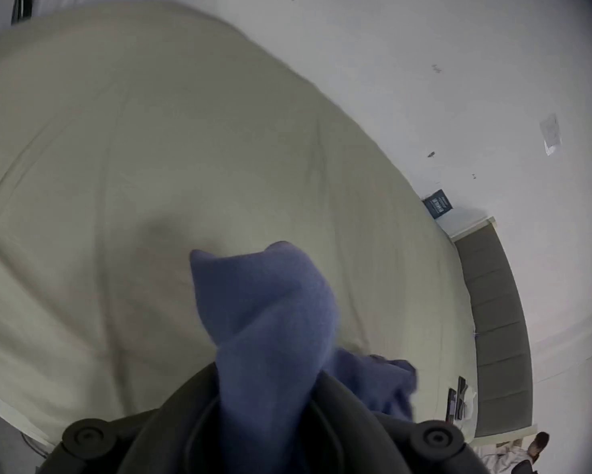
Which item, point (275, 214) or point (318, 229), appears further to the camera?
point (318, 229)

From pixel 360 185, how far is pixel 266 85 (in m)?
0.35

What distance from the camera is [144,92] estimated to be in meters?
0.25

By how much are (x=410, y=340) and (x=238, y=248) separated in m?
0.42

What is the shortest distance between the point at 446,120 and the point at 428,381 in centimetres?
108.2

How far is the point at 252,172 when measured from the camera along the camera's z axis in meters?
0.32

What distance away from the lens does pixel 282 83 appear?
58.2cm

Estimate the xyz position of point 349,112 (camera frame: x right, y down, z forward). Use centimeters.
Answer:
(26.7, -58.5, 97.2)

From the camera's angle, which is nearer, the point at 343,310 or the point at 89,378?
the point at 89,378

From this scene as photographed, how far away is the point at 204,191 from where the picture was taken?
0.25 m

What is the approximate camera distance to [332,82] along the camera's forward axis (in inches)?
34.52

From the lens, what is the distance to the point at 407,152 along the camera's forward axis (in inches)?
41.32

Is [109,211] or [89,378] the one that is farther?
[109,211]

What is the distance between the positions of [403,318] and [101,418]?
1.689 feet

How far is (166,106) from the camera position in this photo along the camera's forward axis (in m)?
0.26

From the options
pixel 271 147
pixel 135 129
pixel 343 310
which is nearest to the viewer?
pixel 135 129

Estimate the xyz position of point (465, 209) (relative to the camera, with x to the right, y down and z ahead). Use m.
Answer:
(1.061, -0.182, 1.182)

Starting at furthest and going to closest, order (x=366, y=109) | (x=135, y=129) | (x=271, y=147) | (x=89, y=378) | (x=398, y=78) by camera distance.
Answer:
(x=366, y=109) → (x=398, y=78) → (x=271, y=147) → (x=135, y=129) → (x=89, y=378)

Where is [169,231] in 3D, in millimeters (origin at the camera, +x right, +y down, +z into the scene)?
(-125, -6, 203)

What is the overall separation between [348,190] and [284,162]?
0.18 m

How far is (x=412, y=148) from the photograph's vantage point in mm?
1025

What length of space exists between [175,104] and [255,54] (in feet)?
1.77

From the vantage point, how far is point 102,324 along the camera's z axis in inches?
5.05
